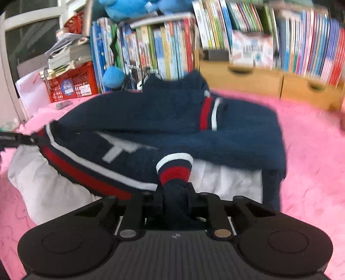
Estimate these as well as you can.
By what amount is the pink blanket located at (313, 150) deeper than the point at (309, 169)? 0.029m behind.
What's the difference between how far the point at (294, 75) is and how far the point at (127, 226) is from the camera? Around 0.261m, I think.
For the log: distance between the pink blanket located at (313, 150) and the point at (70, 62)? About 0.703m.
I want the one farther from the camera, the point at (205, 273) or the point at (70, 62). I'd go with the point at (70, 62).
Is the distance from the camera to the point at (135, 149) greater than the distance to the point at (122, 226)? yes
